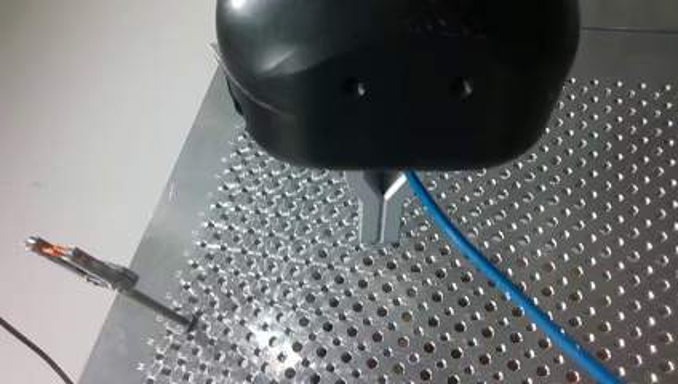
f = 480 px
Query: the surface at <299, 288> vs the clip at <79, 263>, which is further away
Result: The more distant is the surface at <299, 288>.
Query: In the actual world, the clip at <79, 263> is how far from the surface at <637, 304>, in cm?
Result: Around 37.2 cm.
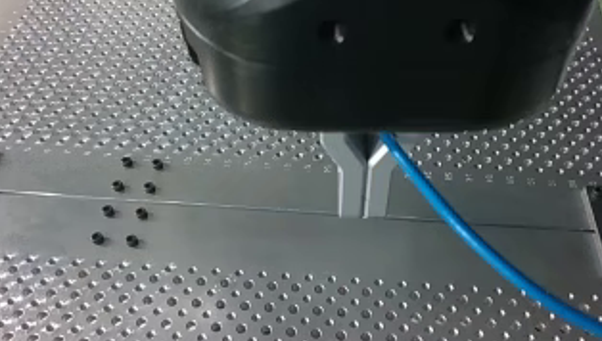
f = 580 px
Query: In the actual world, the surface at <252, 238> is how far from the surface at <231, 301>, in cm?
Result: Around 6.4 cm.
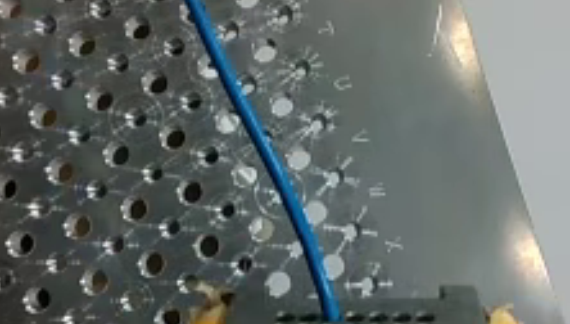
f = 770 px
Query: In the actual world, the surface at <371, 217> is how far from the surface at <306, 60>, in cm?
Result: Around 6.0 cm.
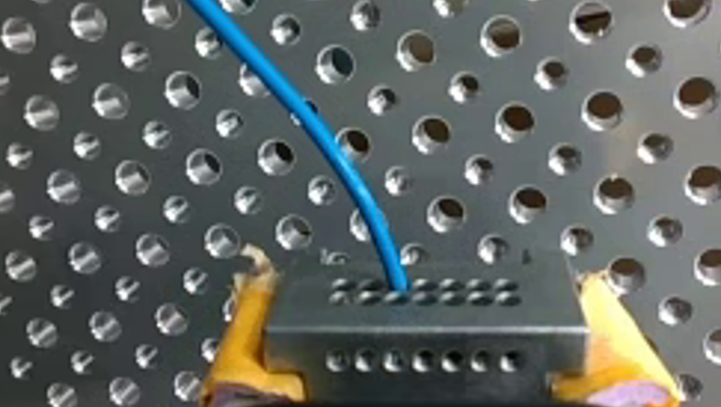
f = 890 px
Query: In the actual world, the grey rectangular metal connector at <431, 325> is how far from the surface at <568, 105>, in cm?
Result: Around 10.3 cm.
